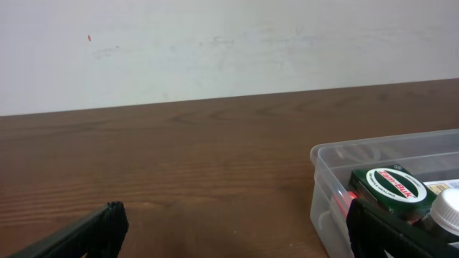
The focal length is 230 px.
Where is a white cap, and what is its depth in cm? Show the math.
Position in the image: (445, 205)
Opposite edges: (444, 190), (444, 228)
Apparent size = 228 - 190 = 38 px
True size ≈ 2.7 cm
Depth = focal length × true size / apparent size = 230 × 2.7 / 38 = 16.3 cm
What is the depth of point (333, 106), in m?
0.562
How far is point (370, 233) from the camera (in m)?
0.080
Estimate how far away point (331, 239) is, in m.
0.243
